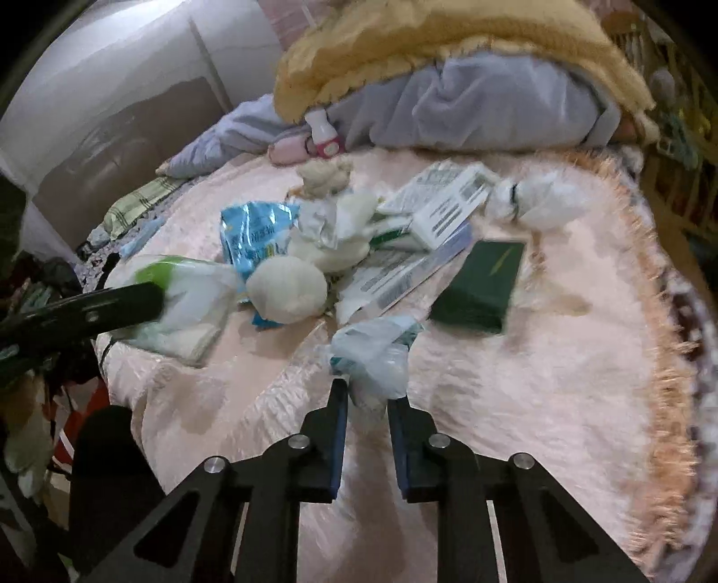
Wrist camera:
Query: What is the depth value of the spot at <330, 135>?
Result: 0.424 m.
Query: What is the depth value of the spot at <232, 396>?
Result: 0.173 m.
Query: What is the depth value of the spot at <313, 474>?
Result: 0.068 m.
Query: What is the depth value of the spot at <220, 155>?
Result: 0.758 m.
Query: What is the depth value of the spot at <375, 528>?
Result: 0.093 m.
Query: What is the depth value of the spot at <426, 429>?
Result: 0.085 m.
